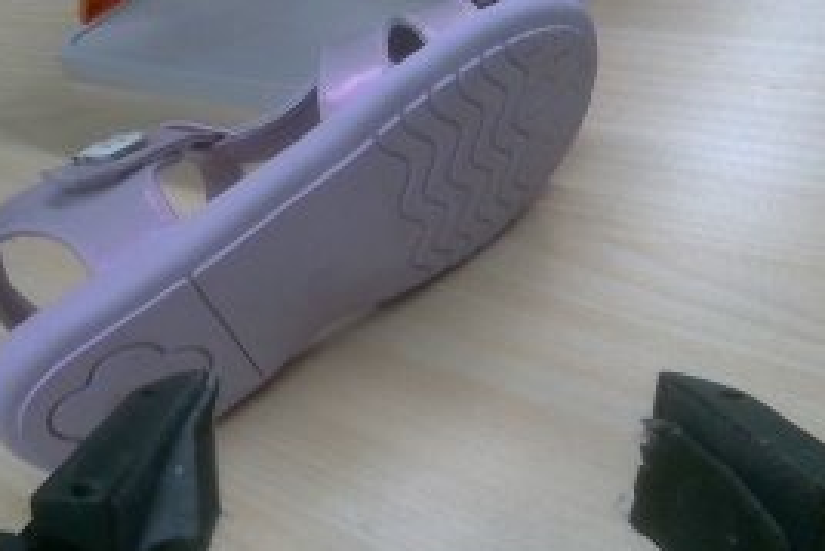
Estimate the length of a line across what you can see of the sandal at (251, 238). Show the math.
Real span ~ 16.3 cm
Endpoints: (1, 344), (588, 96)
Span in pixels = sqrt((588 - 1)**2 + (344 - 96)**2) = 637 px
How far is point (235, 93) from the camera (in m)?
0.287
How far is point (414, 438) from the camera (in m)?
0.166
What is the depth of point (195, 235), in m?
0.139
